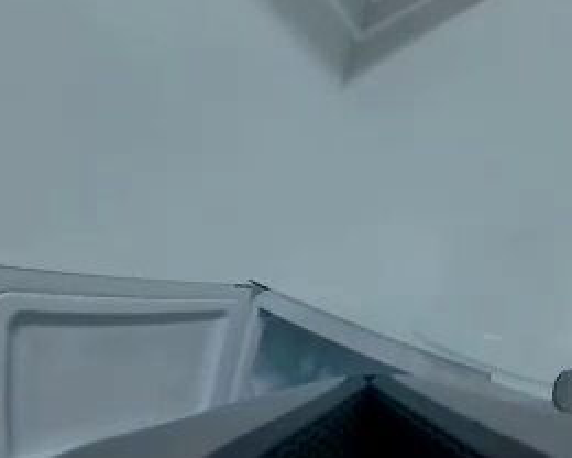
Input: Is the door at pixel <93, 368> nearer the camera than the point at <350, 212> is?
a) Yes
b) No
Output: a)
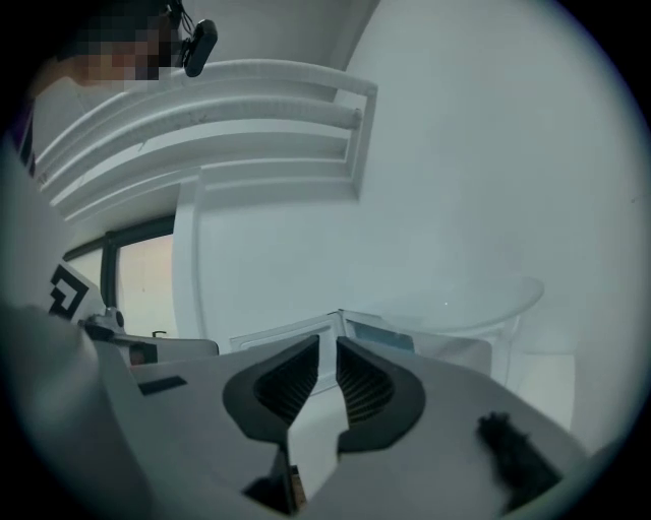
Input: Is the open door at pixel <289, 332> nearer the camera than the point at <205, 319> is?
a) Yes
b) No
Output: a)
